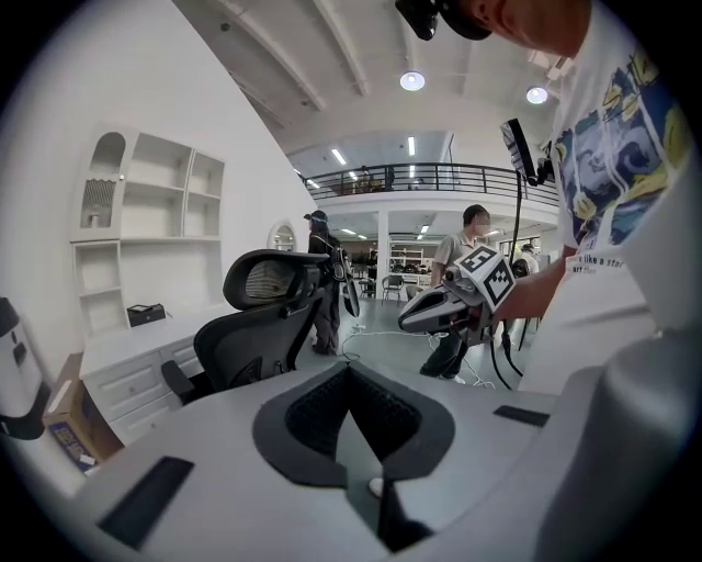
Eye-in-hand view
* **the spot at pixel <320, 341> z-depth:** 7 feet
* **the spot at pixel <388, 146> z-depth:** 15 feet
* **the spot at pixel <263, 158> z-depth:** 5 feet
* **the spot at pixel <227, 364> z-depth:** 1 foot
